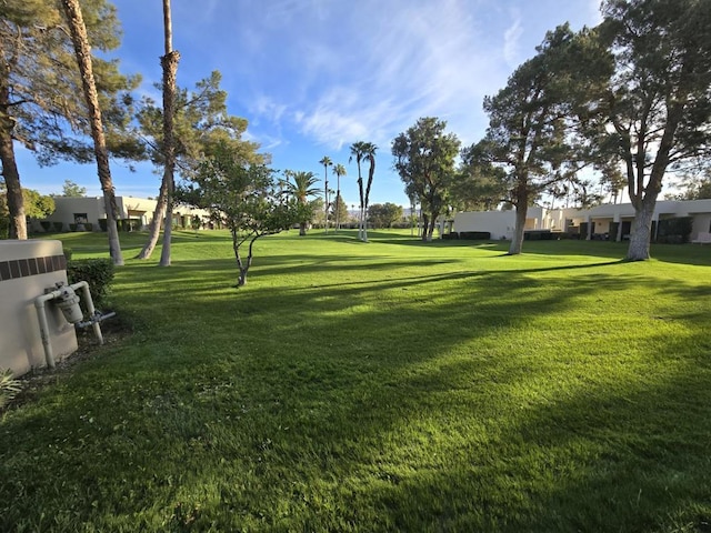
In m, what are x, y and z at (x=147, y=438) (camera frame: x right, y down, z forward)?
(-1.52, 1.25, 2.46)

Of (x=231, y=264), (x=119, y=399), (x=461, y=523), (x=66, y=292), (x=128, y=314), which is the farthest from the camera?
(x=231, y=264)

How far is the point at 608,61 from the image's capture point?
1204 cm

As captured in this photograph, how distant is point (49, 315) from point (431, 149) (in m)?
34.6

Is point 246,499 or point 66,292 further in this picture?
point 66,292

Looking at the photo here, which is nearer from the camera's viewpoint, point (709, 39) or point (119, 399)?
point (119, 399)

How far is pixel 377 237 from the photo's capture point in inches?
1762

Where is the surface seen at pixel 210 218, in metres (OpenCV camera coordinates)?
(-3.22, -1.07, 7.47)

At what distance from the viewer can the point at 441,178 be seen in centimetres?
3384

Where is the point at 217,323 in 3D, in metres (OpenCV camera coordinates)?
(-2.18, 0.90, 5.31)

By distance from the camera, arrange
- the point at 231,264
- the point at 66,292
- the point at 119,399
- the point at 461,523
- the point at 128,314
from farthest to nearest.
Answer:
the point at 231,264 > the point at 128,314 > the point at 66,292 > the point at 119,399 > the point at 461,523

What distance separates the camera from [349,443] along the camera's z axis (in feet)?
7.80

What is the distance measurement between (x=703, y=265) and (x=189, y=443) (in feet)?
60.3

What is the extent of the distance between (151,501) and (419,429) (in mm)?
1749

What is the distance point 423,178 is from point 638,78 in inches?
981

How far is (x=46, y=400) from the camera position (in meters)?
2.93

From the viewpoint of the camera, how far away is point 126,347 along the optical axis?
4.27m

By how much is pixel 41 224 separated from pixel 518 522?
48.7 m

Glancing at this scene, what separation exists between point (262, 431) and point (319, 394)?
68cm

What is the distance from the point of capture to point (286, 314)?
5.82m

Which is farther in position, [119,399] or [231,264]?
[231,264]

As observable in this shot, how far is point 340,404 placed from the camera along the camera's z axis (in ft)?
9.59

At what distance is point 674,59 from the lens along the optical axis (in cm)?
1004
